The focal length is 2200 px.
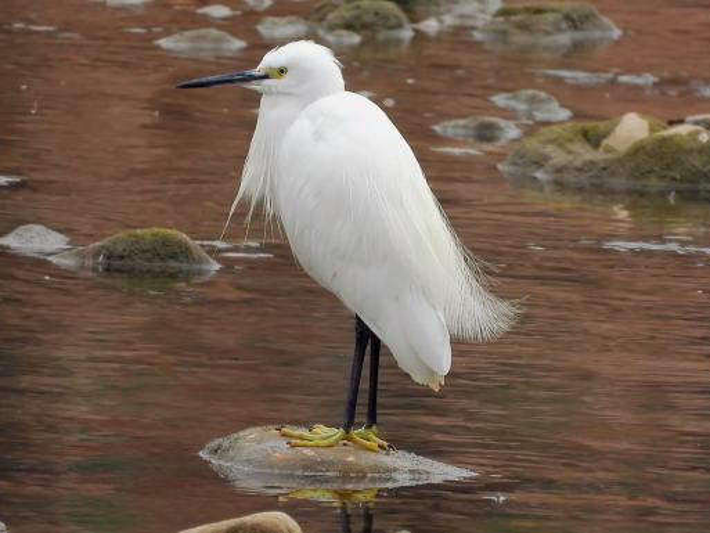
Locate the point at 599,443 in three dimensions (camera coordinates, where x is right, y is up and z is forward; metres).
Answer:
(1.01, -0.73, 9.09)

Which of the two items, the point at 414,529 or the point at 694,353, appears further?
the point at 694,353

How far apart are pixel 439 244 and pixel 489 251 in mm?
5539

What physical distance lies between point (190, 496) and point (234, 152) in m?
9.21

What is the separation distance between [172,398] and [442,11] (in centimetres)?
1887

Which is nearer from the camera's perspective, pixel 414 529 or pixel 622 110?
pixel 414 529

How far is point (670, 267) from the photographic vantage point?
538 inches

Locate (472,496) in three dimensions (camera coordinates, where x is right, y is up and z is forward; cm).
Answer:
(44, -85, 816)

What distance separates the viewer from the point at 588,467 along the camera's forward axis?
28.5ft

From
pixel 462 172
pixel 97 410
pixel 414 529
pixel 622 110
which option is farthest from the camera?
pixel 622 110

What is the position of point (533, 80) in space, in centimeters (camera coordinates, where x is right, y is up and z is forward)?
(181, 188, 2232)

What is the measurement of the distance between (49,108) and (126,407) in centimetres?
946

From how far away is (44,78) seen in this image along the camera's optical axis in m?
20.1

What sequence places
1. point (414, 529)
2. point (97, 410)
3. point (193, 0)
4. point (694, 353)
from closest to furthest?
1. point (414, 529)
2. point (97, 410)
3. point (694, 353)
4. point (193, 0)

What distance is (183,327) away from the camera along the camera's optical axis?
11.1 m

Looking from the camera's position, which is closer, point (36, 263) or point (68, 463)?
point (68, 463)

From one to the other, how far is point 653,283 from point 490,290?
1.22m

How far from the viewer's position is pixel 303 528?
7635mm

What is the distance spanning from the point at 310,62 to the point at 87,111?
10.3 meters

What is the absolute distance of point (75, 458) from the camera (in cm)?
846

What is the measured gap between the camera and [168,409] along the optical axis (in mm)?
9327

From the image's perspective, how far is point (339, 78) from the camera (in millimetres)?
8437

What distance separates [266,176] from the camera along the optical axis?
8.77 m
